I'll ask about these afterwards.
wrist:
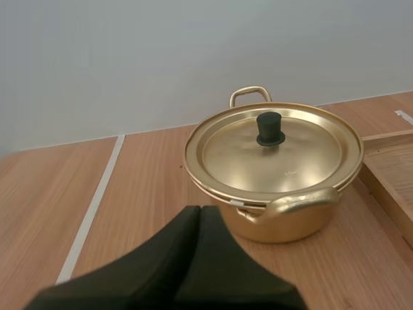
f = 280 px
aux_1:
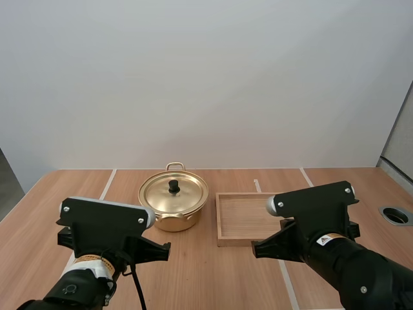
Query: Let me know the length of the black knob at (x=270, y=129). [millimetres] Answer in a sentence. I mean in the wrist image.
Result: Judging from the image, the black knob at (x=270, y=129) is about 32 mm long.
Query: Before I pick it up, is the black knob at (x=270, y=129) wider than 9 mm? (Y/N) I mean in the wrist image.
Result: Y
